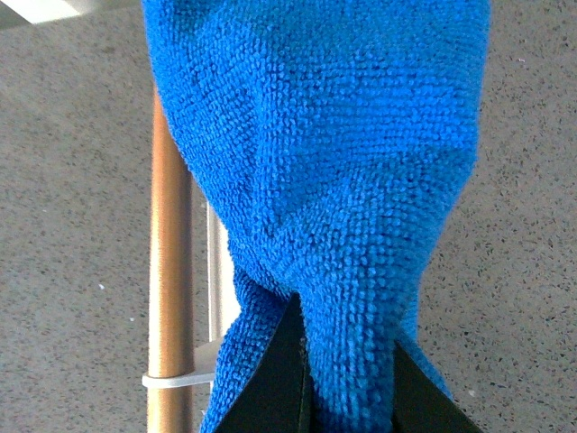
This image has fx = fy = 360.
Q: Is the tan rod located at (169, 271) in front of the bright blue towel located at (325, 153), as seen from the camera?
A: No.
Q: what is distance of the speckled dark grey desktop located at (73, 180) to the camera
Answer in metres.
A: 0.304 m.
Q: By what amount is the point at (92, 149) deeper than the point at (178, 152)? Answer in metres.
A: 0.188 m.
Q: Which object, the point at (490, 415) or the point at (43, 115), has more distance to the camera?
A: The point at (43, 115).
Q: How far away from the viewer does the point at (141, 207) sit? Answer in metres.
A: 0.285 m.
